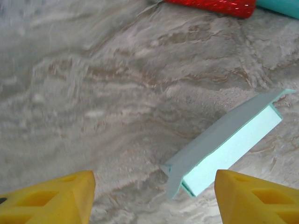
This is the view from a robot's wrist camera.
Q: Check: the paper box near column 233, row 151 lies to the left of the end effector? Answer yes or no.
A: No
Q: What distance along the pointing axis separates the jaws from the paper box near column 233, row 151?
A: Around 10.4 centimeters
